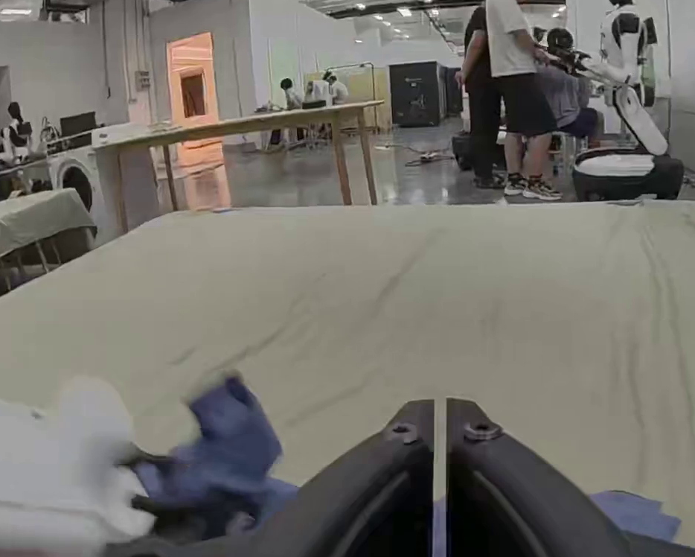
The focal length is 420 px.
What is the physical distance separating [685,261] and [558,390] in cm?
46.0

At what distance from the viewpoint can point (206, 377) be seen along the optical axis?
53.7cm

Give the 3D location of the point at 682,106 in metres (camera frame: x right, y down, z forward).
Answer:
(2.846, -1.453, 2.609)

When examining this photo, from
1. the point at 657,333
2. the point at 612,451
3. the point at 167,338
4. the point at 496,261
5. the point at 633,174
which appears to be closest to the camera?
the point at 612,451

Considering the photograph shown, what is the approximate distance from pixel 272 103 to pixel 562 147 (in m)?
5.764

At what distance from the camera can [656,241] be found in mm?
703

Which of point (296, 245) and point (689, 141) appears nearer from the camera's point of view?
point (296, 245)

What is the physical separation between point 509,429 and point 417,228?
0.674m

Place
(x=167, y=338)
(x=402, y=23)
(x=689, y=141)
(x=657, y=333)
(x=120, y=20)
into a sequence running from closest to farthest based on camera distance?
1. (x=657, y=333)
2. (x=167, y=338)
3. (x=689, y=141)
4. (x=120, y=20)
5. (x=402, y=23)

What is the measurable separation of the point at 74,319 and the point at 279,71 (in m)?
7.623

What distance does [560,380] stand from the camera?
42.1 cm

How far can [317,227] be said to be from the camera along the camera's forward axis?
1114 millimetres

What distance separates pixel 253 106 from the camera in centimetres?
691.8

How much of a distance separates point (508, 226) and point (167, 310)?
0.758 metres

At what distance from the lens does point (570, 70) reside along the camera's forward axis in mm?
2246

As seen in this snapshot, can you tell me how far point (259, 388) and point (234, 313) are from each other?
0.737 ft

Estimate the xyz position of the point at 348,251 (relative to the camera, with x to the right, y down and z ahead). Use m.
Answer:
(0.002, -0.058, 0.907)

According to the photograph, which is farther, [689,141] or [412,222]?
[689,141]

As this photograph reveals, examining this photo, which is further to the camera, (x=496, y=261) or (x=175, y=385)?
(x=496, y=261)

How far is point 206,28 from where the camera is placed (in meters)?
6.588

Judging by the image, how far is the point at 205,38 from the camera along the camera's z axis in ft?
22.212

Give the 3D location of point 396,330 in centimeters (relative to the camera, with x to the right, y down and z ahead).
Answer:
(6.6, 7.2, 58.4)

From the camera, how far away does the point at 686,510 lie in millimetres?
232
